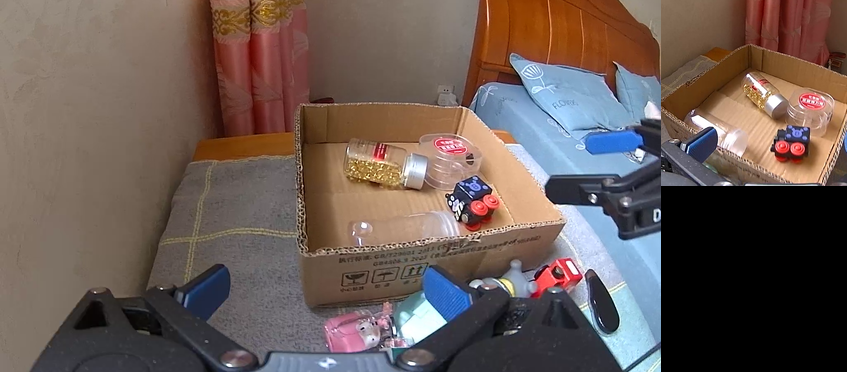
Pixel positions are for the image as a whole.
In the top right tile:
Input: Teleop here, how wide is the red label seen at 811,101 so I can set the jaws, in centimeters? Format: JSON
Output: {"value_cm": 4.4}
Input: What's the depth of the red label seen at 811,101 in this frame, in centimeters? Format: JSON
Output: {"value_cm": 32.3}
